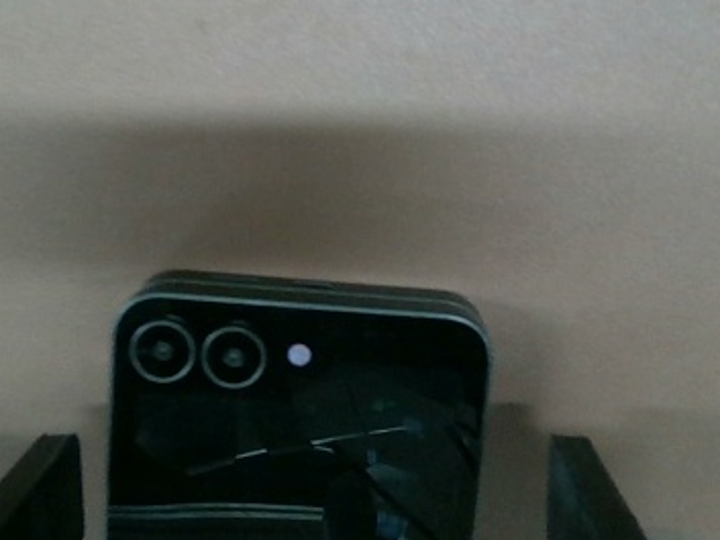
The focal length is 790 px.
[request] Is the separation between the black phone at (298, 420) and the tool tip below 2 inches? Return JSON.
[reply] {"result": true}
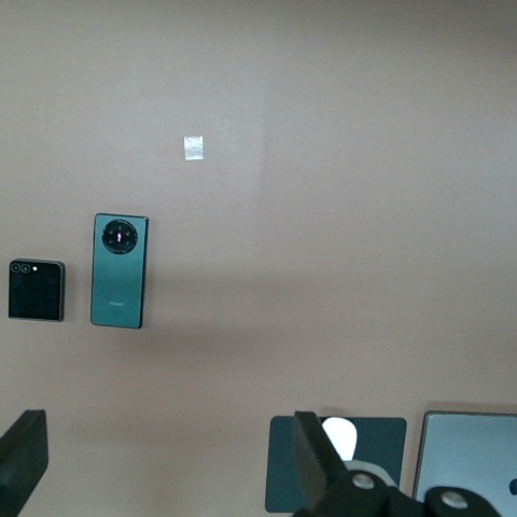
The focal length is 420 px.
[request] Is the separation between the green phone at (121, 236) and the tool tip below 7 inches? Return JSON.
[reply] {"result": false}
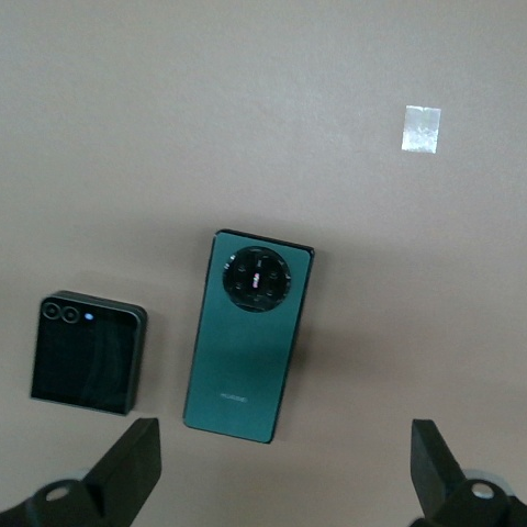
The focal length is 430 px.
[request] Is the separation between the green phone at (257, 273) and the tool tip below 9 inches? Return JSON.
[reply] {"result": true}
